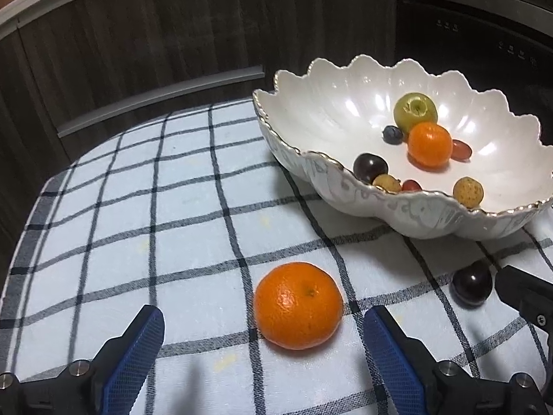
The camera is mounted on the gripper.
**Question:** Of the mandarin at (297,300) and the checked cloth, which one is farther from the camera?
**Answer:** The checked cloth is the more distant one.

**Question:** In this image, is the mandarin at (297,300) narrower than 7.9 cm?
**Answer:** yes

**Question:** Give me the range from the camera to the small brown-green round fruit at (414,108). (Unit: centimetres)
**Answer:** It's 24.6 cm away.

